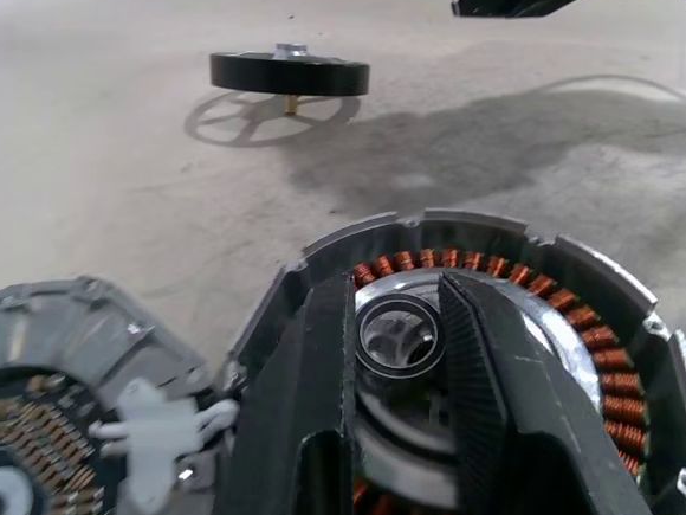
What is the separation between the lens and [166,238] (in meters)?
0.172

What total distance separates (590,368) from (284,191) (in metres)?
0.134

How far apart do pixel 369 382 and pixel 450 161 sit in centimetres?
13.5

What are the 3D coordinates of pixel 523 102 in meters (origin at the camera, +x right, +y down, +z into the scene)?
(0.097, -0.084, 0.248)

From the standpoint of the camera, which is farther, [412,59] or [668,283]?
[412,59]

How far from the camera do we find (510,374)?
6.5 cm

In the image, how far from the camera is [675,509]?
2.93 inches

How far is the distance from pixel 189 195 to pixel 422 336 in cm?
12.9

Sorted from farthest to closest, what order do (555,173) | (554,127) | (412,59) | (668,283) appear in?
(412,59)
(554,127)
(555,173)
(668,283)

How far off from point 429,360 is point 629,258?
0.096 m

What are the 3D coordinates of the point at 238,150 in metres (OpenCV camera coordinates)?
(-0.050, -0.051, 0.223)

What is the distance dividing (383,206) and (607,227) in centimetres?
8.1

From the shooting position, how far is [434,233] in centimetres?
13.2

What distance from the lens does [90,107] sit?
0.892 feet

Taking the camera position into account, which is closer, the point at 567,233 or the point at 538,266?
the point at 538,266

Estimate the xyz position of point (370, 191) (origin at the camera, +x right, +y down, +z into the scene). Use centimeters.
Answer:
(1.1, -2.7, 19.1)

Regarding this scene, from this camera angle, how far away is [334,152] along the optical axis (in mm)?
218

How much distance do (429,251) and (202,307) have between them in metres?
0.070

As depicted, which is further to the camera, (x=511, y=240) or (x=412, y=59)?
(x=412, y=59)

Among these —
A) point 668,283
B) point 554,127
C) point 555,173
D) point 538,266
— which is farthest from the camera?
point 554,127

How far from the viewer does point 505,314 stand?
8.0cm

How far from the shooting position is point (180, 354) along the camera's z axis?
0.321 feet

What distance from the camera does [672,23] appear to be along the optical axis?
345 mm
